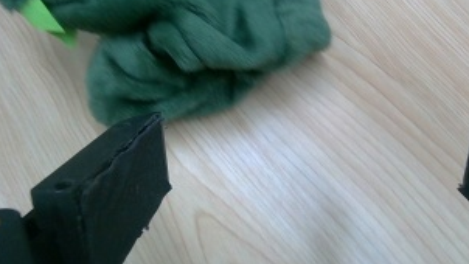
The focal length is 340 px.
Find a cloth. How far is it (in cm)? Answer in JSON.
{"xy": [174, 10], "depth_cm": 13.0}
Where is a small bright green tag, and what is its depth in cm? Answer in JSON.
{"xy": [45, 17], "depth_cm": 13.1}
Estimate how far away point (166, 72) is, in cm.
14.2
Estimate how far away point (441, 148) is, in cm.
18.3
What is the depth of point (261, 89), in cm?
18.4
